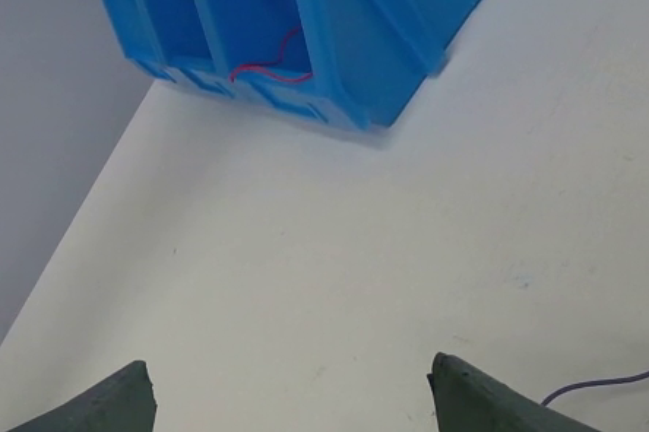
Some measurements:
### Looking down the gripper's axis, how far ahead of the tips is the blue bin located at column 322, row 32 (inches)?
8.6 inches

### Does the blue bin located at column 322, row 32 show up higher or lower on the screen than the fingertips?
higher

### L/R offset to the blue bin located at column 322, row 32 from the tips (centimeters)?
1.3 centimeters right

